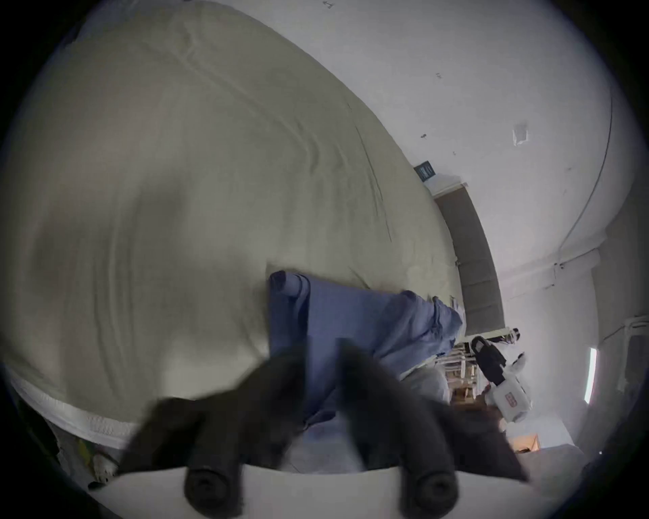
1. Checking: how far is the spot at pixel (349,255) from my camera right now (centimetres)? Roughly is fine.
Its depth is about 25 cm.
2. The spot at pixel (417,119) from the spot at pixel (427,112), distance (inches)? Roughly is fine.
Roughly 3 in in a straight line.
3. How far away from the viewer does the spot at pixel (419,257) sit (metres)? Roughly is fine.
Maybe 0.51 m.
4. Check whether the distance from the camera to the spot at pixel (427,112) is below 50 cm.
No.
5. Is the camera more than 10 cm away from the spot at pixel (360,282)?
Yes.
